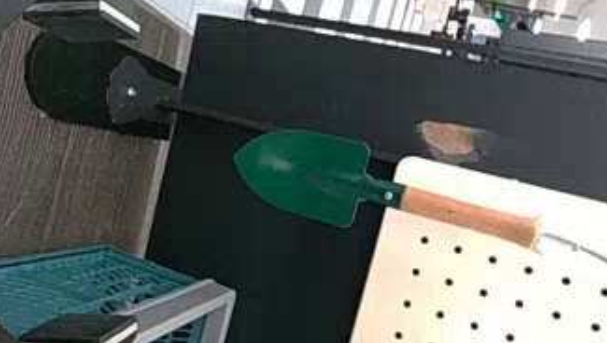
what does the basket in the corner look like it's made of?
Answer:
it looks like it's made of plastic.
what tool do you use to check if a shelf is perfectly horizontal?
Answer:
a spirit level
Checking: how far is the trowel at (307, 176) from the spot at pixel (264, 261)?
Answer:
Estimated: 6.0in.
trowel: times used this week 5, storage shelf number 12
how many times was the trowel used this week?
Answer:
5 times
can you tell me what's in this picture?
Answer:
a green garden trowel with a wooden handle lies across a black surface and a pale board with rows of holes, with a teal plastic basket in the lower left corner.
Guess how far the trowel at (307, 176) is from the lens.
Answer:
Approximately 12.1in.
